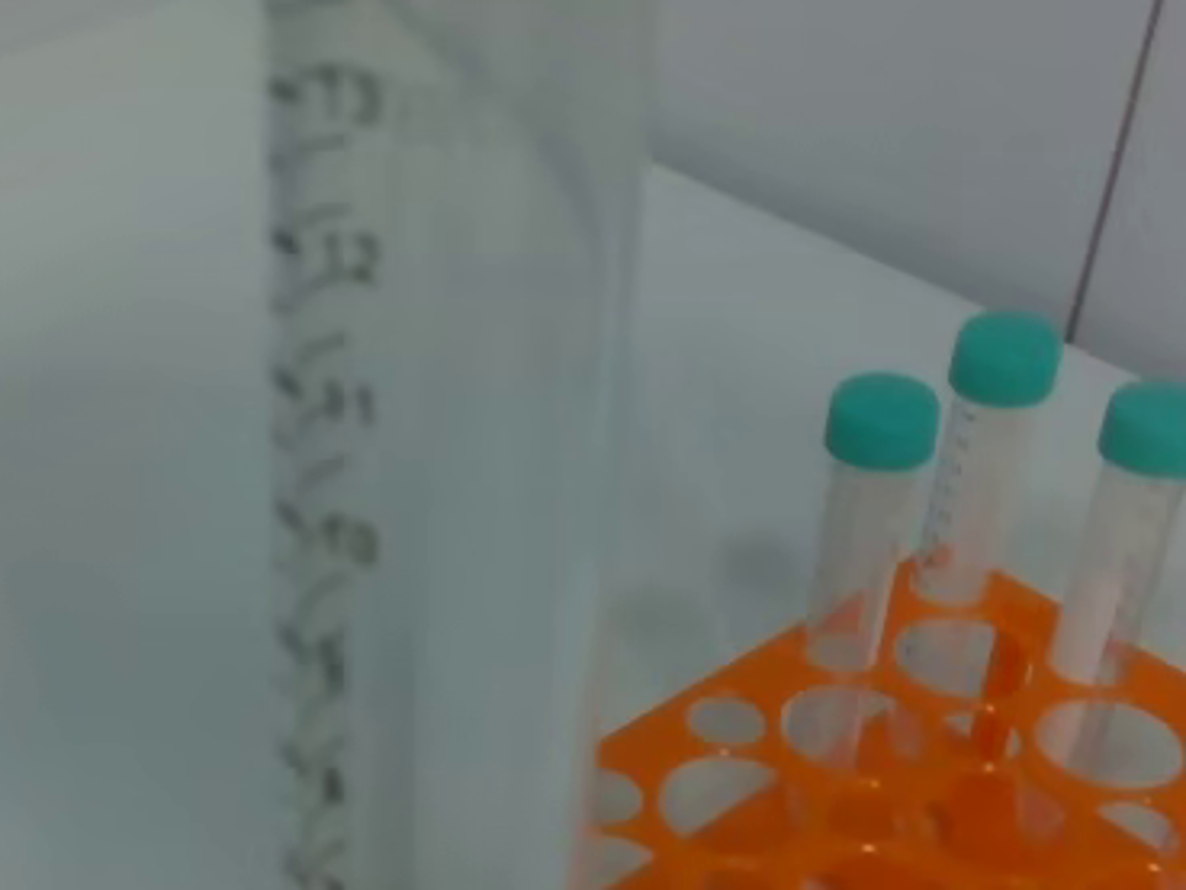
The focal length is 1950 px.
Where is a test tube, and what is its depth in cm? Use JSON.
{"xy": [1004, 364], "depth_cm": 40.1}
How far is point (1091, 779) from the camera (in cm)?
41.5
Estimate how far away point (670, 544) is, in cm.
55.6
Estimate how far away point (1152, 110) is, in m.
0.594
